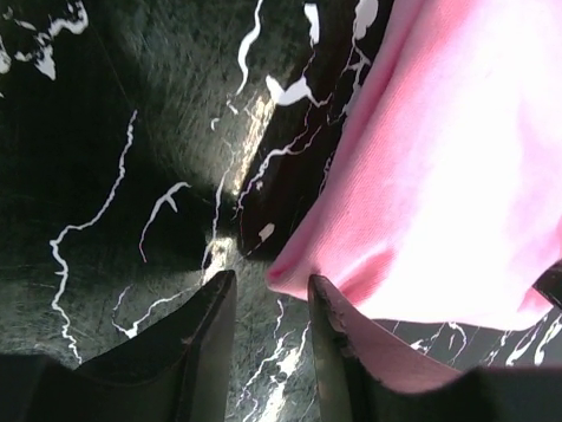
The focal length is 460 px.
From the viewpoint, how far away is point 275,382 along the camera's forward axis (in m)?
0.20

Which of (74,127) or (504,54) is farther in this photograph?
(504,54)

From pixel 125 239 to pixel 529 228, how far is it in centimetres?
18.5

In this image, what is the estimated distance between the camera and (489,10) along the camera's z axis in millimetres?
133

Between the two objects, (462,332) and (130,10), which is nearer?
(130,10)

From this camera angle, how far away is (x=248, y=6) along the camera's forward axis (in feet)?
0.41

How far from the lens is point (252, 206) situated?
153mm

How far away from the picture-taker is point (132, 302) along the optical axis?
0.14 metres

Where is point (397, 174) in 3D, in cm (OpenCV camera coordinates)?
(3.6, -1.1, 14.2)

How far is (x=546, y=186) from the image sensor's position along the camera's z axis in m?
0.21

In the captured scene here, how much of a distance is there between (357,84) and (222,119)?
0.05 meters

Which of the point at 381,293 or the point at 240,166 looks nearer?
the point at 240,166

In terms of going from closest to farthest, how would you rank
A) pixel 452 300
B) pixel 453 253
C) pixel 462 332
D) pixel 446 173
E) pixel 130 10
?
pixel 130 10
pixel 446 173
pixel 453 253
pixel 452 300
pixel 462 332

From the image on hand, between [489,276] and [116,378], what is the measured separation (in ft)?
0.63

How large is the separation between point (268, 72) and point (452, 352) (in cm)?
21.8

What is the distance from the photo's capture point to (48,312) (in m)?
0.13

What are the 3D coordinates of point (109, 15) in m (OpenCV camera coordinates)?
(-0.040, -0.046, 0.108)

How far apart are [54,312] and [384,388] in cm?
10.8

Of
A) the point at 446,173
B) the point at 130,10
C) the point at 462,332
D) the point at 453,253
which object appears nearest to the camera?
the point at 130,10

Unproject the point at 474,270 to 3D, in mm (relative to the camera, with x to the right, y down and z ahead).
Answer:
(85, 26, 201)

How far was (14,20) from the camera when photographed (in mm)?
99

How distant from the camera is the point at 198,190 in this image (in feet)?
0.46
